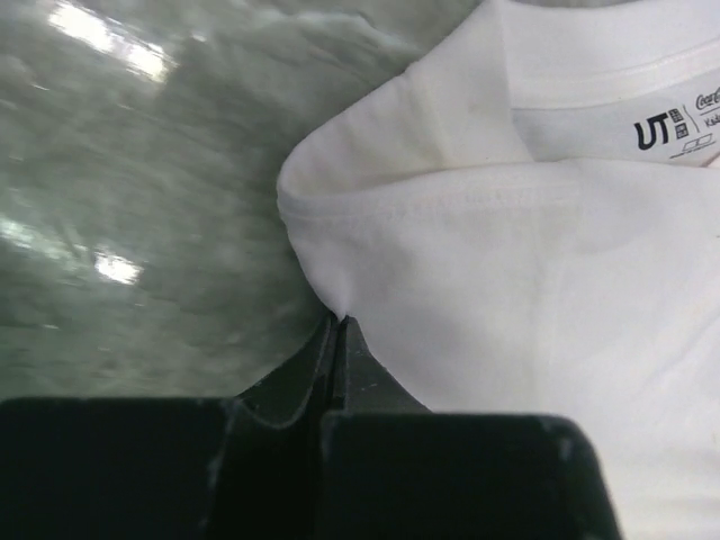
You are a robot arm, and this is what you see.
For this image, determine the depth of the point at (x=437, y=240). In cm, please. 14.1 centimetres
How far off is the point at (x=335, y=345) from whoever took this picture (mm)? 114 millimetres
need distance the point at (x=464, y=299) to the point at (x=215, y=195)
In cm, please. 8.7 centimetres
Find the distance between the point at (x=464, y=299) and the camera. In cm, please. 15.1 centimetres
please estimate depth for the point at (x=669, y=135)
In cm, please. 15.1 centimetres
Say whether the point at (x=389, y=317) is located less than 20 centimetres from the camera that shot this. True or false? true
